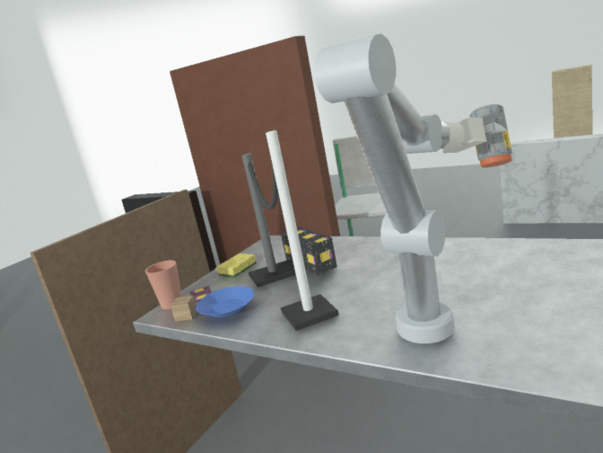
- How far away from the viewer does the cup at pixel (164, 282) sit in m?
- about 1.17 m
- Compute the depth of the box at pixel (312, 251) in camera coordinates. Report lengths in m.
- about 1.20 m
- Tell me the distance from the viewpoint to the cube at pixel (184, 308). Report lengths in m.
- about 1.11 m
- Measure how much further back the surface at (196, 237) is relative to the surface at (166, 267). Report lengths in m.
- about 0.59 m
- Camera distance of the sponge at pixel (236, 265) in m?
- about 1.33 m
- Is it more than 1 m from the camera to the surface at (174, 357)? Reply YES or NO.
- YES
